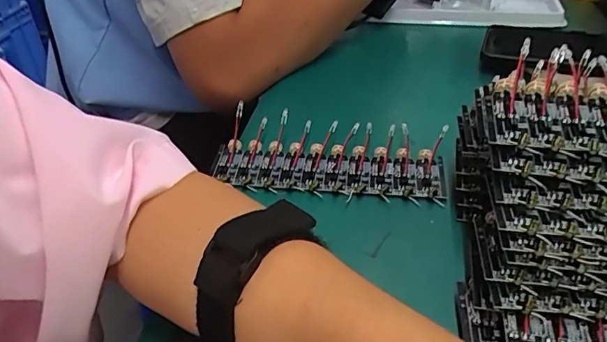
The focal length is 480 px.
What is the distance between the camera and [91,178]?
201 millimetres

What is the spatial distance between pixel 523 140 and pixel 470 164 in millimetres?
68

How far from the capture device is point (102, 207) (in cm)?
19.9

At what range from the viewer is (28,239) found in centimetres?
18.7

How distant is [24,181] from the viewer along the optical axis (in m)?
0.189

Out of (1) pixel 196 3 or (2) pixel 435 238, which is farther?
(1) pixel 196 3

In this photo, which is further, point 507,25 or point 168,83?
point 168,83

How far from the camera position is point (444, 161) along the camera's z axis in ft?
1.136

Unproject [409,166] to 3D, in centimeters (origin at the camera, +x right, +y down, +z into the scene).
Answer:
(7.6, -0.3, 34.0)

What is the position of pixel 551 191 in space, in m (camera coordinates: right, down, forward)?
(0.118, 0.010, 0.226)

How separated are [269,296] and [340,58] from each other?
15.06 inches

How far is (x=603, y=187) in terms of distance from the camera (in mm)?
223

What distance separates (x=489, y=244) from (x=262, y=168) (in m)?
0.168

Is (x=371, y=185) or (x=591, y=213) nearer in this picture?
(x=591, y=213)

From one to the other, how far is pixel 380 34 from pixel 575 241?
1.269 ft

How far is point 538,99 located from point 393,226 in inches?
4.48

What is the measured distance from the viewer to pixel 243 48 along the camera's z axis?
1.355ft

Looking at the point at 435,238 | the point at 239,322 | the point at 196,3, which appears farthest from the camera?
the point at 196,3

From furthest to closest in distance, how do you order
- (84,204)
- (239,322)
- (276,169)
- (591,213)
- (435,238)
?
(276,169) → (435,238) → (591,213) → (84,204) → (239,322)

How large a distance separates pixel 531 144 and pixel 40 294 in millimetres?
236

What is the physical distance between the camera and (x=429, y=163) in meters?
0.341

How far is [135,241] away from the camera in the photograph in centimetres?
21.6

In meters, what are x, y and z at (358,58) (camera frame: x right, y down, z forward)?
(0.061, -0.122, 0.519)
